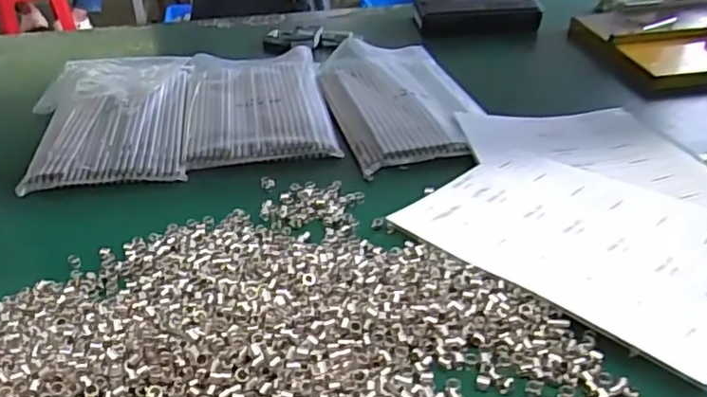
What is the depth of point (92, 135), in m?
0.80
